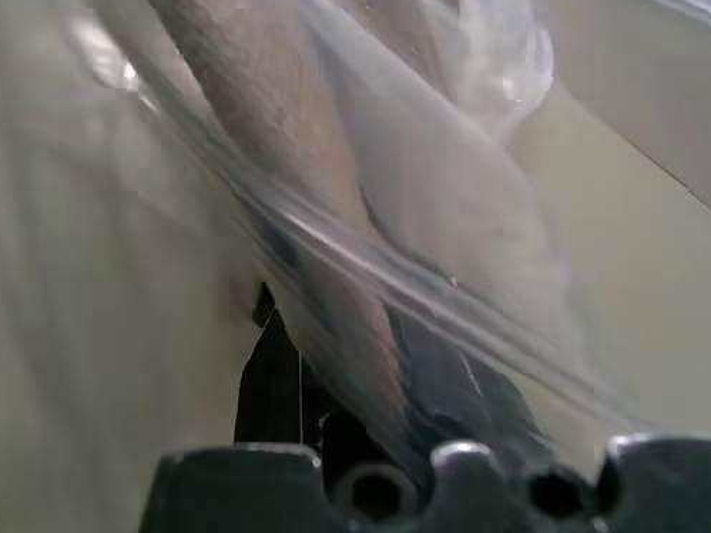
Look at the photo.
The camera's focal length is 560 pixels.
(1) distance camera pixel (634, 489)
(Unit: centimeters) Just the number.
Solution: 5.5
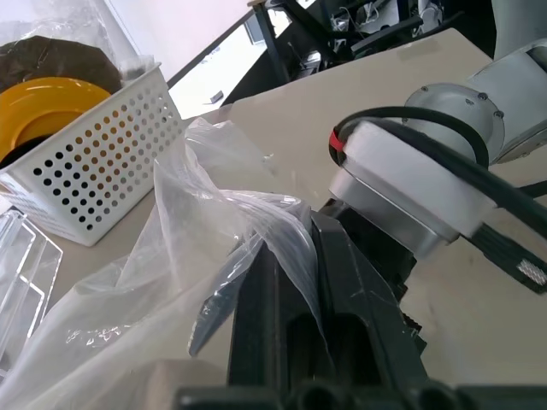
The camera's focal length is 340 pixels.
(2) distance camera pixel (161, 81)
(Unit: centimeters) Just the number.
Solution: 51.5
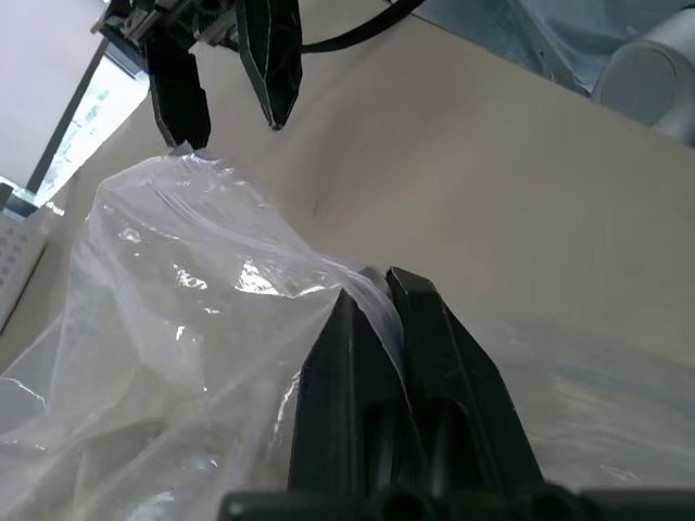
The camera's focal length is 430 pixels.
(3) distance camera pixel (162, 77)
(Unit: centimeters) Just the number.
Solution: 21.8
